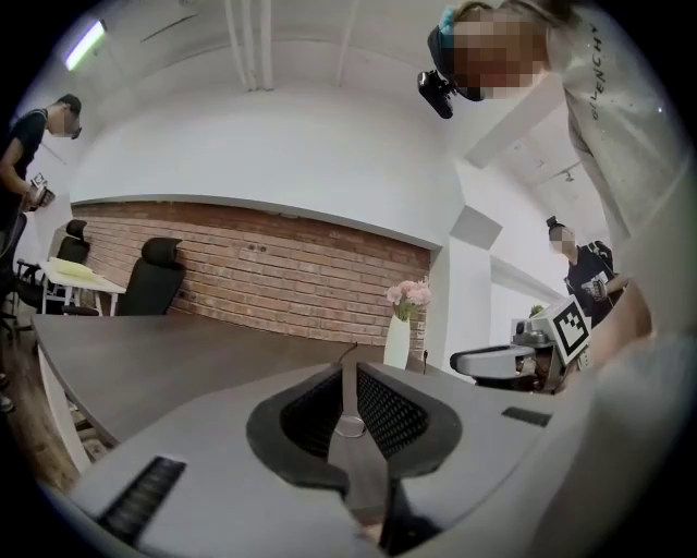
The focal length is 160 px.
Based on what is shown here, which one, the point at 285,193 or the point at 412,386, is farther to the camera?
the point at 285,193

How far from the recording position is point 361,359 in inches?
24.77

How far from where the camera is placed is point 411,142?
3.750 ft

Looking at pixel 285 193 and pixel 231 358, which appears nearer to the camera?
pixel 231 358

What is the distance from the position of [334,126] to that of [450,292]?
4.768 feet

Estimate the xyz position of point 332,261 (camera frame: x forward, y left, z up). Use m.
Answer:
(0.962, 0.105, 0.108)

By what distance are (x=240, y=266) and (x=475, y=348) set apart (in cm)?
151.2

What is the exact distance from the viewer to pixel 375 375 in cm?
9.3

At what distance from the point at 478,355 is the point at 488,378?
0.035 metres

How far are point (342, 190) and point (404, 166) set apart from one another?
1.888 feet

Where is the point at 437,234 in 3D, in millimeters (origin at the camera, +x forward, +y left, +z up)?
(1000, -577, 295)

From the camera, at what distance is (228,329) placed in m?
0.654

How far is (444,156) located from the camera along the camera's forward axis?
3.338 feet

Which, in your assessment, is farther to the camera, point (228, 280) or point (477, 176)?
point (477, 176)

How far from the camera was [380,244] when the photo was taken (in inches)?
41.18

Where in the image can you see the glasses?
(349, 425)

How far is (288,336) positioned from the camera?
2.656 ft

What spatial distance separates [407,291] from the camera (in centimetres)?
45.7
